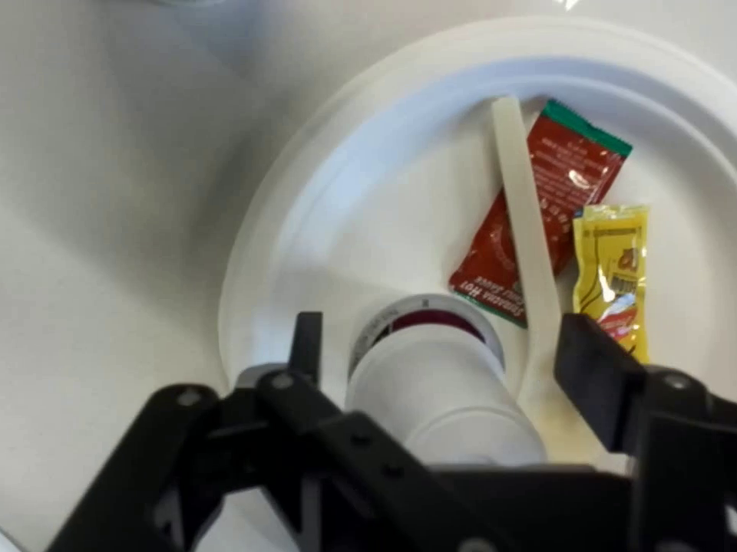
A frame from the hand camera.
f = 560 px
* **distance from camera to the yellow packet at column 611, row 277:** 0.213 meters
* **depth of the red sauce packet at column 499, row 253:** 0.212 meters
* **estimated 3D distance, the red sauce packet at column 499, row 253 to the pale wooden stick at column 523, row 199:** 0.021 meters
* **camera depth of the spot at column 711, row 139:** 0.208 meters
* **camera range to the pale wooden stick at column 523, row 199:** 0.207 meters
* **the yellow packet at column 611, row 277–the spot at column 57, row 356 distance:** 0.207 meters
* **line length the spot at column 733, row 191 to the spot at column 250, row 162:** 0.177 meters
